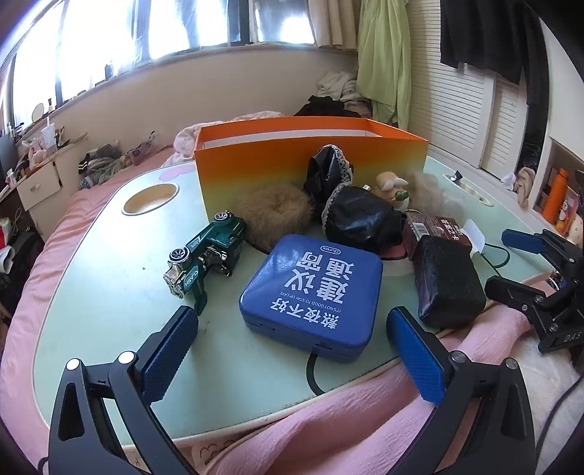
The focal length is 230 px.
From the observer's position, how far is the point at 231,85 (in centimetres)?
106.4

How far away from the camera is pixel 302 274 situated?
113mm

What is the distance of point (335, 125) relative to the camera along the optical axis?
286 mm

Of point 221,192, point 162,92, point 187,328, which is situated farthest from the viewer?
point 162,92

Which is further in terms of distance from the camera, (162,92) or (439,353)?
(162,92)

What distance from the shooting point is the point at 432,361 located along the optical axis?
0.070m

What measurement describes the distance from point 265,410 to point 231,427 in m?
0.017

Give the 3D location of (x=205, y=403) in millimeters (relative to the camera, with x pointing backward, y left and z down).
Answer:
(-81, 42, 71)

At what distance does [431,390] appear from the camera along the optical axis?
6.5 centimetres

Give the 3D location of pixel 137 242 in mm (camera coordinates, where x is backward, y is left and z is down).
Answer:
(-174, 148, -7)

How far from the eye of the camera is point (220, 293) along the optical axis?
0.134 metres

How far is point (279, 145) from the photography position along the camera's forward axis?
160 mm

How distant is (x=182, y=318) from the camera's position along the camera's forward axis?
9.6 cm

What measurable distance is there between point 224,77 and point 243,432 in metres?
1.522

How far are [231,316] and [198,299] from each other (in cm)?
2.3

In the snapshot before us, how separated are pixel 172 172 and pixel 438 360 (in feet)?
1.249

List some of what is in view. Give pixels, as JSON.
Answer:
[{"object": "blue case", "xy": [310, 292]}]

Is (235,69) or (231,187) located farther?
(235,69)
